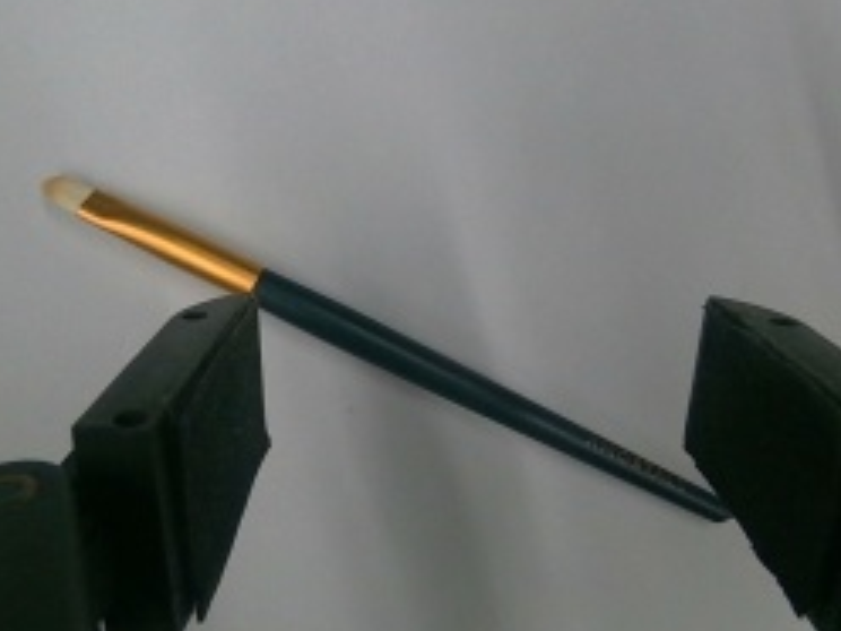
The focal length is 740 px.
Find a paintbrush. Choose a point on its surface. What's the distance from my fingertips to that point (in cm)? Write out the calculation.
Where the fingertips would meet: pixel (477, 375), depth ≈ 11.2 cm
Paintbrush: pixel (381, 340), depth ≈ 14.3 cm
Forward = object depth − fingertip depth = 14.3 − 11.2 = 3.1 cm
Right of the fingertips ≈ -1.6 cm
Down from the fingertips ≈ -0.5 cm
Total distance = √(forward² + right² + down²) = √(3.1² + (-1.6)² + (-0.5)²) = 3.5 cm
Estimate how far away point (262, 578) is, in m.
0.150
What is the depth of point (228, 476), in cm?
8.7
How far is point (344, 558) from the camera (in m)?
0.151
